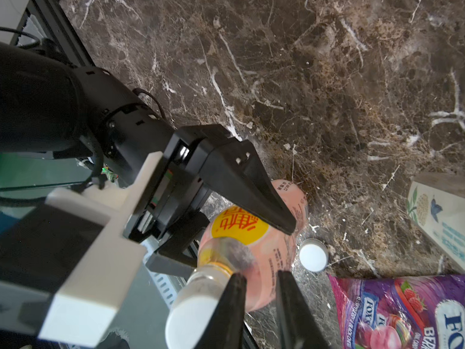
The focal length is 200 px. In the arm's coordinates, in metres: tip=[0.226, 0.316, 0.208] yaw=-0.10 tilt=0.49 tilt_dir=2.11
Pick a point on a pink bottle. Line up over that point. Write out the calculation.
Pink bottle: pixel (242, 245)
Spot straight below the gripper: (279, 248)
Offset right in the picture ~ -0.020 m
Offset up in the picture ~ 0.004 m
Picture right, in the arm's axes = (cos(yaw), sin(yaw)) = (cos(-0.10), sin(-0.10)) = (0.995, -0.100)
Picture up, in the arm's axes = (-sin(yaw), cos(yaw)) = (0.100, 0.995)
Move = offset right * picture right + offset up * picture up = -0.020 * (0.995, -0.100) + 0.004 * (0.100, 0.995) = (-0.019, 0.006) m
Target = tip + move = (0.226, 0.316) + (-0.019, 0.006) = (0.207, 0.322) m
Distance to move = sqrt((-0.019)**2 + 0.006**2) = 0.01992 m
Lined up before the move (within 0.02 m)? 0.01992 < 0.02, so yes
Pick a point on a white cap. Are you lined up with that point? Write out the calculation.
White cap: pixel (313, 254)
Spot straight below the gripper: (279, 248)
Offset right in the picture ~ 0.012 m
Offset up in the picture ~ -0.074 m
Picture right, in the arm's axes = (cos(yaw), sin(yaw)) = (cos(-0.10), sin(-0.10)) = (0.995, -0.100)
Picture up, in the arm's axes = (-sin(yaw), cos(yaw)) = (0.100, 0.995)
Move = offset right * picture right + offset up * picture up = 0.012 * (0.995, -0.100) + (-0.074) * (0.100, 0.995) = (0.005, -0.075) m
Target = tip + move = (0.226, 0.316) + (0.005, -0.075) = (0.231, 0.241) m
Distance to move = sqrt(0.005**2 + (-0.075)**2) = 0.075 m
Lined up (within 0.02 m)? 0.075 >= 0.02, so no
